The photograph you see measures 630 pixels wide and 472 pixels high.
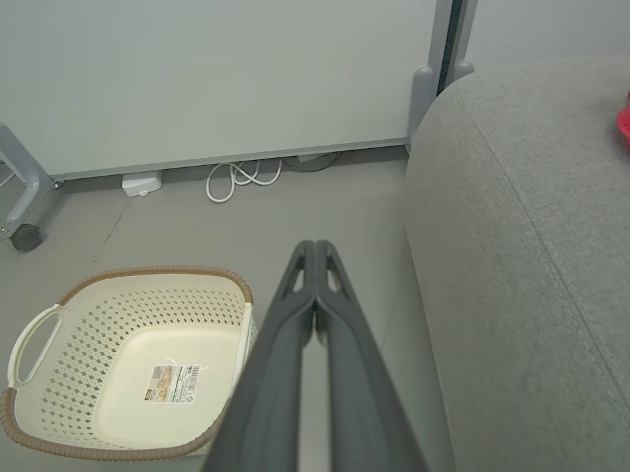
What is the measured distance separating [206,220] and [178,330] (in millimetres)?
281

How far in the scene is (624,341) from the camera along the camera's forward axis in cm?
16.1

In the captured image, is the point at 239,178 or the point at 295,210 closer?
the point at 295,210

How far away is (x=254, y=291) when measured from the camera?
23.95 inches

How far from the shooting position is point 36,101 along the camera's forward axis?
2.159 feet

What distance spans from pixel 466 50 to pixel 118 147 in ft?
2.580

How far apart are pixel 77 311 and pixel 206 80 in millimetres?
476

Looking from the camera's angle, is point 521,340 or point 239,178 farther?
point 239,178

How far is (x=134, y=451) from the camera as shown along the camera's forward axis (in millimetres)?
321

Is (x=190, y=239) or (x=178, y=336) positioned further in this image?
(x=190, y=239)

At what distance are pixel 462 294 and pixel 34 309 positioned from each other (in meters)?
0.788

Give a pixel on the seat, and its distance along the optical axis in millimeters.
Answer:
(556,262), 204 millimeters

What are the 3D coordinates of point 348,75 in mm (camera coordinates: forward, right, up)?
(636, 67, 323)

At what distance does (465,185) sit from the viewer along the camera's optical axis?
0.987 ft

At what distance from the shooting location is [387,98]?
26.55 inches

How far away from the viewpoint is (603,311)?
0.571ft

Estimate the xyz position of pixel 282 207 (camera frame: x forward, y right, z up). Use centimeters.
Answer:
(75.5, -7.7, 6.7)

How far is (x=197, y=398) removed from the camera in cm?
48.1
